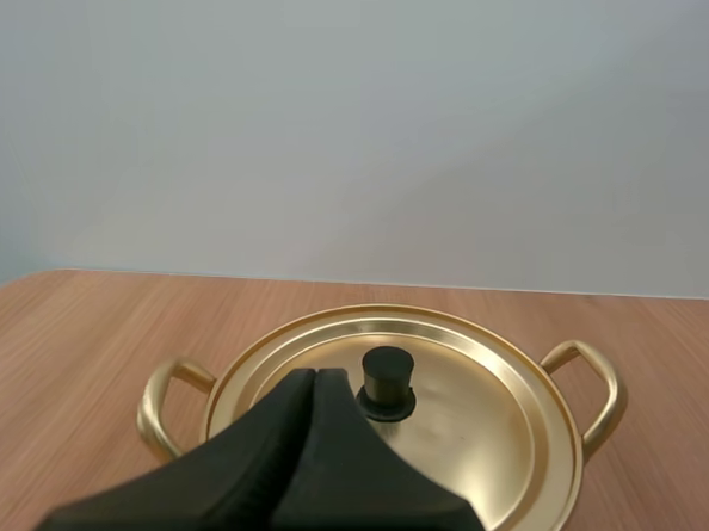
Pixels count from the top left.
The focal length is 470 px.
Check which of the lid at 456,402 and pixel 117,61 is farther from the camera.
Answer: Pixel 117,61.
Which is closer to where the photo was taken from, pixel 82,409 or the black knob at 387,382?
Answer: The black knob at 387,382.
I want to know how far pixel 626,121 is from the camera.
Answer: About 36.0 centimetres.
